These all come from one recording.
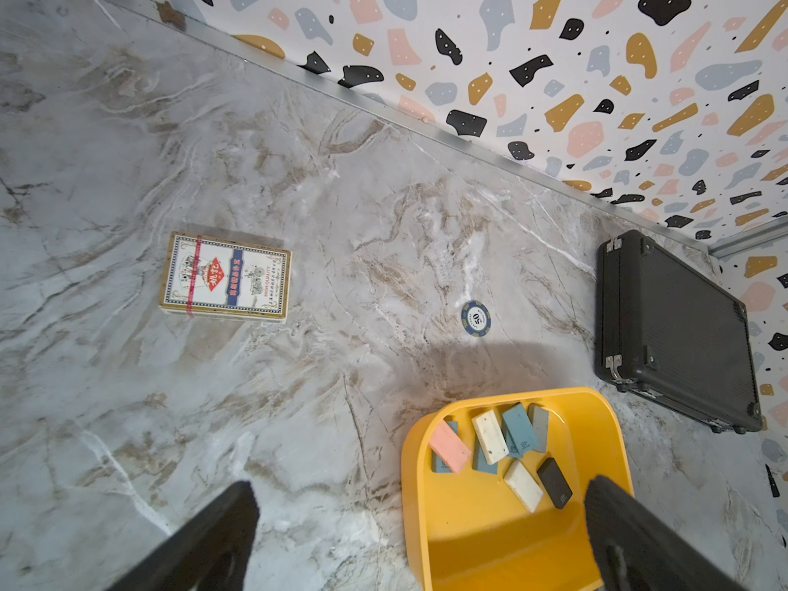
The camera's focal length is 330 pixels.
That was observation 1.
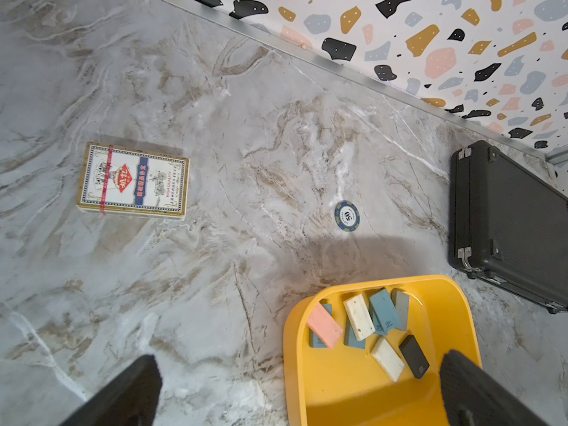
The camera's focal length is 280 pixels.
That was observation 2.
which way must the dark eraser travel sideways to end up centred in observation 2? Left.
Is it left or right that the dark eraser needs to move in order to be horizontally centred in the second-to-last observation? Left.
